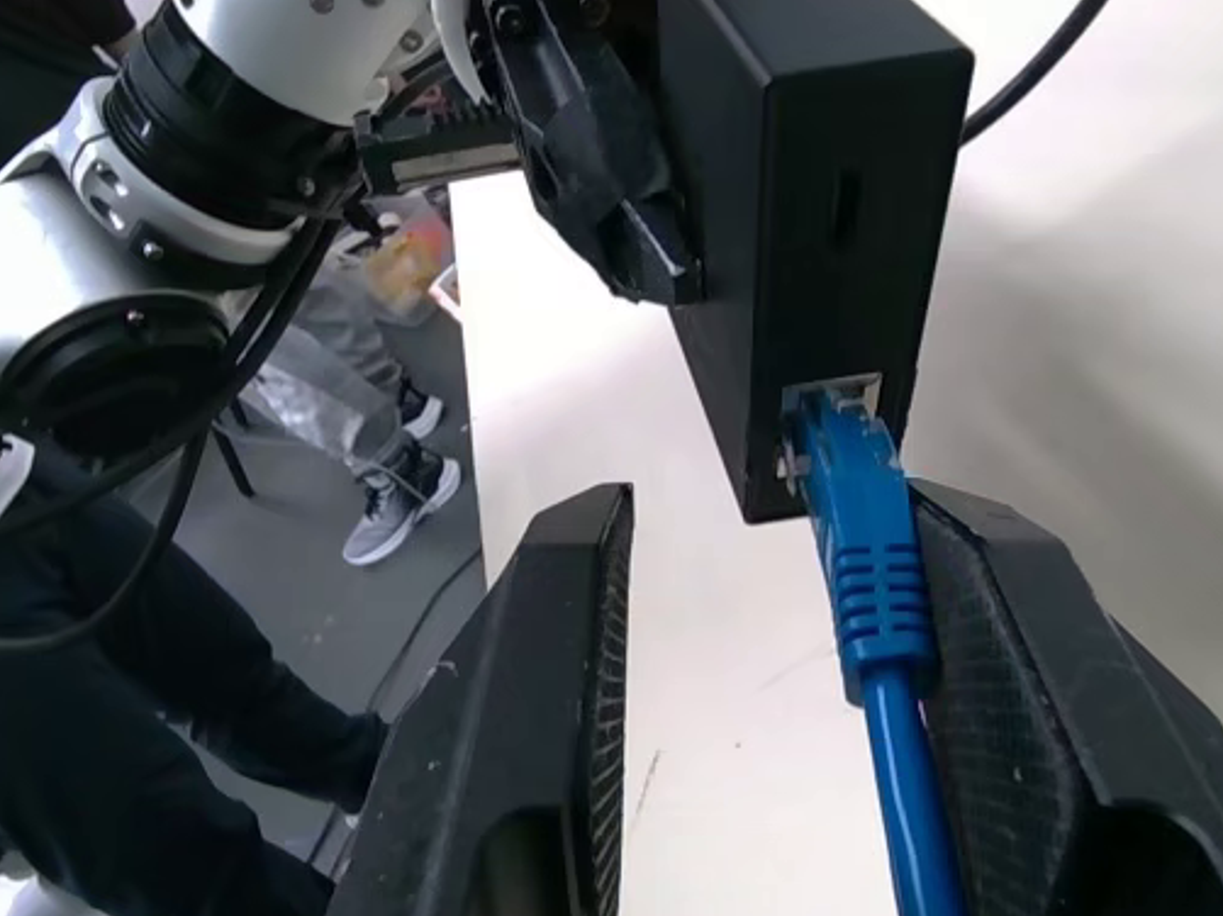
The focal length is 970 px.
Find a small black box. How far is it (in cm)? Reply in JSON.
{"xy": [812, 91], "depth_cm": 8.8}
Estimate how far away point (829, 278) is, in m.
0.101
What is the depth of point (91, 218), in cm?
24.8
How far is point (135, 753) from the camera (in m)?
0.808
